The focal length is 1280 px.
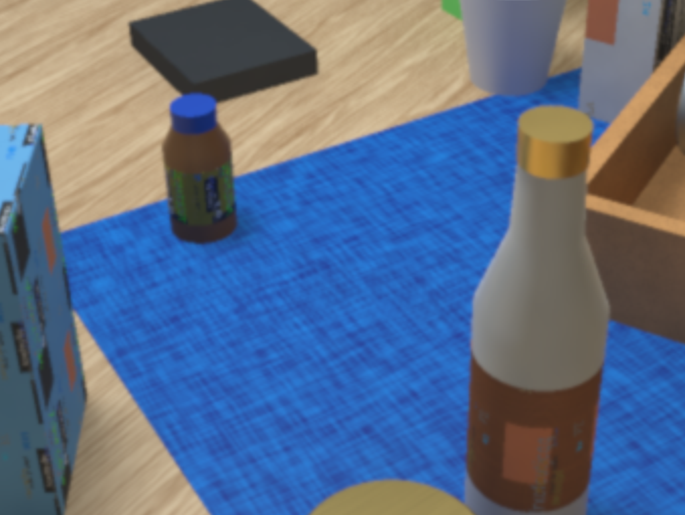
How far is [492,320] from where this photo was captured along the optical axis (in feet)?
1.807

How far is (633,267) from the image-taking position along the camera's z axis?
746 millimetres

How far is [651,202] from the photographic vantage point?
87.3cm

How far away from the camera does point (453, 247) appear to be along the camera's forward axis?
2.758 ft

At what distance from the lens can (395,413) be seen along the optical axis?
714 mm

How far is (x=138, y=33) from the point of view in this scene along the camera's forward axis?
1.063 meters

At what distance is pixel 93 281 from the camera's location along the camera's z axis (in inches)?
32.21

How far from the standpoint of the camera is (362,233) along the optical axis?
2.808 ft

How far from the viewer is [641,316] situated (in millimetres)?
761
